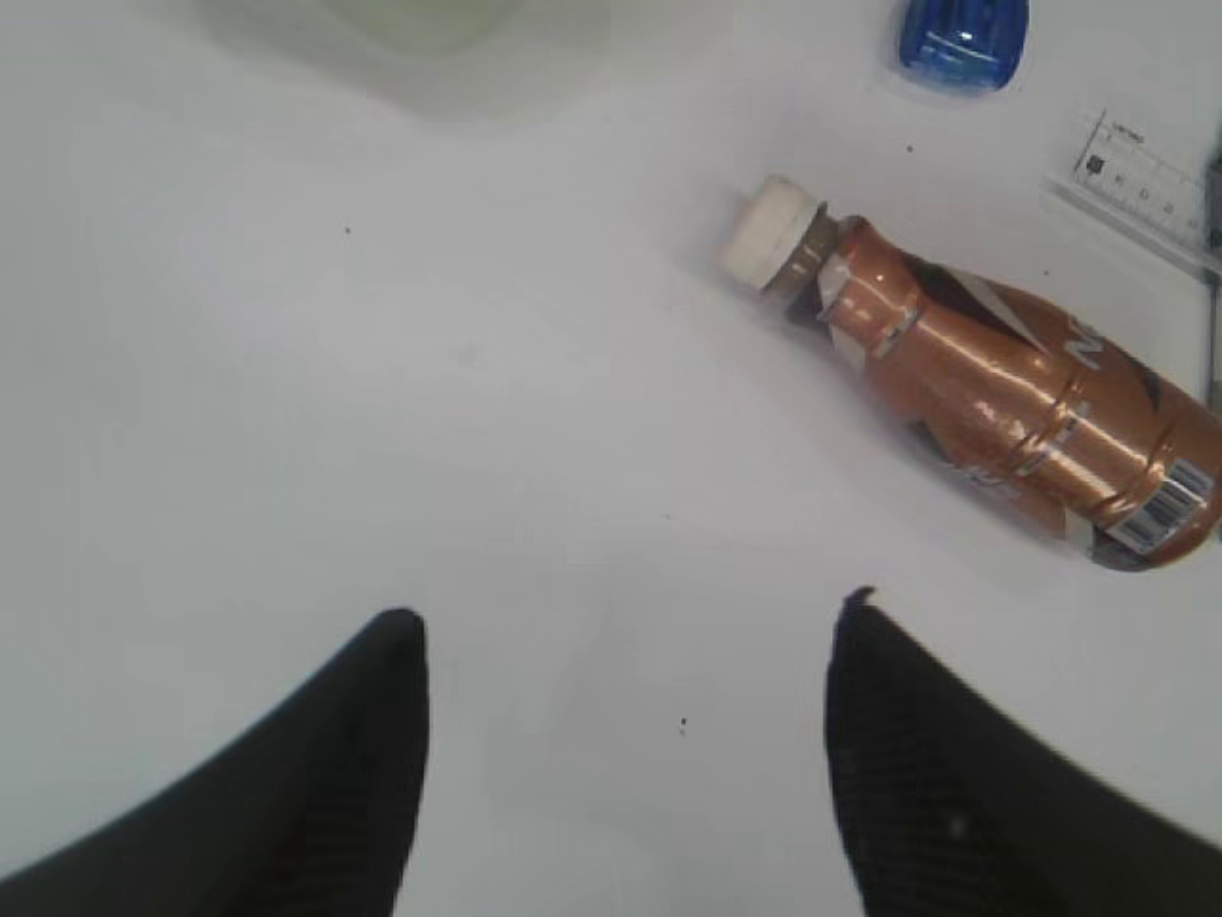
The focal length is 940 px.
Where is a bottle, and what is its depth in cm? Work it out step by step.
Position in the image: (1016, 392)
Opposite edges: (929, 448), (1026, 293)
Span in pixels = √((1026 - 929)² + (448 - 293)²) = 183 px
Physical span ≈ 5.2 cm
Depth = focal length × physical span / span in pixels = 940 × 5.2 / 183 = 26.7 cm
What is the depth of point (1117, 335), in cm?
32.5
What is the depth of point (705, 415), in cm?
30.8
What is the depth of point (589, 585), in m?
0.303
